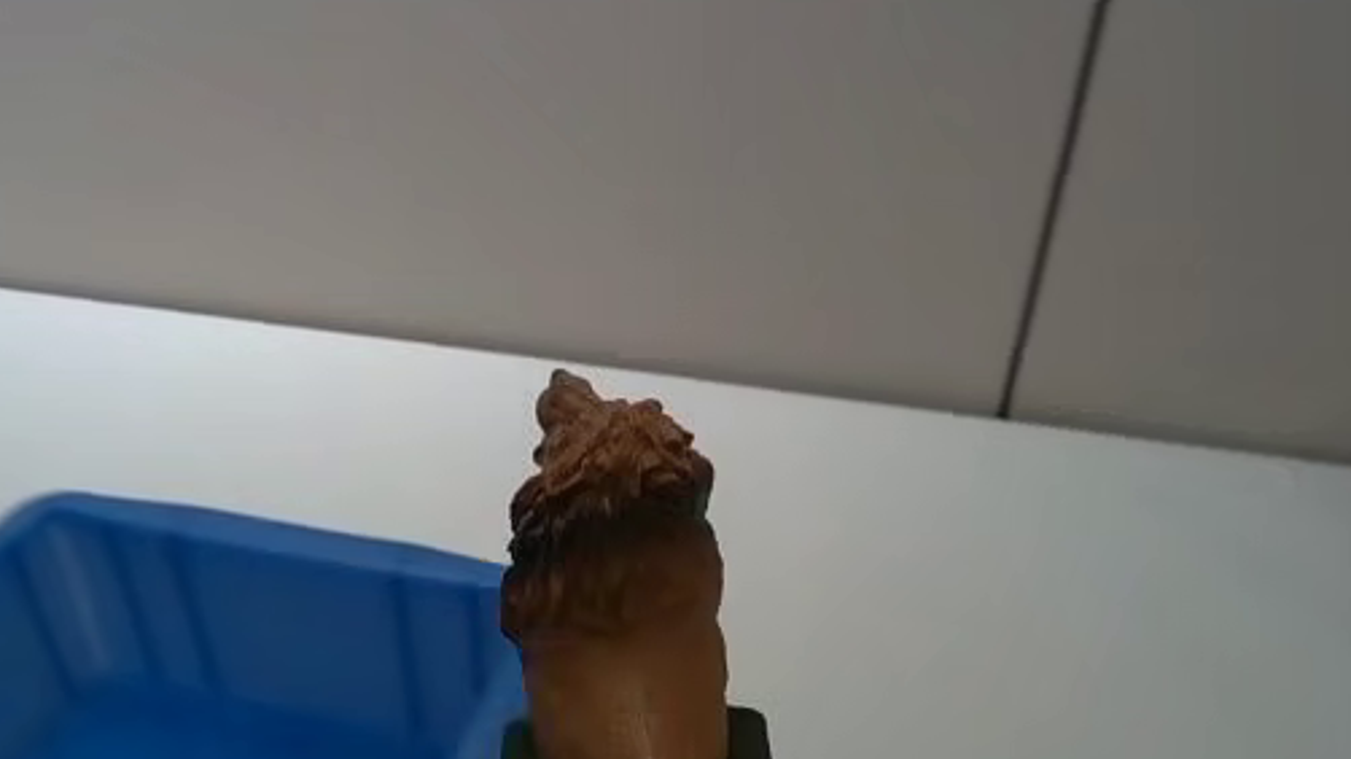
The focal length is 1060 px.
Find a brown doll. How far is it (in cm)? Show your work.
Position in the image: (612, 596)
Edge pixels: (526, 672), (725, 661)
Span in pixels = sqrt((725 - 526)^2 + (672 - 661)^2) = 199 px
Physical span ≈ 2.9 cm
Depth = focal length * physical span / span in pixels = 1060 * 2.9 / 199 = 15.4 cm
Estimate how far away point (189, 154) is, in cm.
56.1
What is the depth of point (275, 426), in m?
0.51
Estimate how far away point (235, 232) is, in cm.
58.2
